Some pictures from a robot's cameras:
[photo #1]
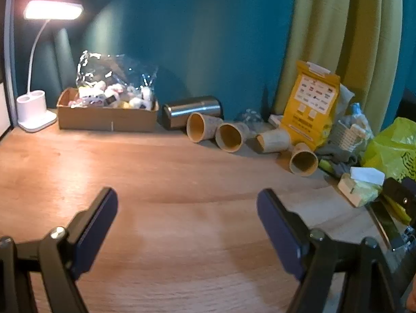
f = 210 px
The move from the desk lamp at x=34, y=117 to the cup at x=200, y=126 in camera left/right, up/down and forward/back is 43.3 centimeters right, 2.5 centimeters down and 9.0 centimeters forward.
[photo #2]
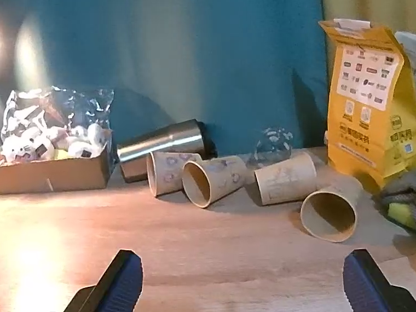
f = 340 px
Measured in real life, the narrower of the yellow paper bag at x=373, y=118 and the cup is the cup.
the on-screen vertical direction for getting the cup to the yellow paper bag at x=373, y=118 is up
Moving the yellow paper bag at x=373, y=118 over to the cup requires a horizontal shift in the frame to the left.
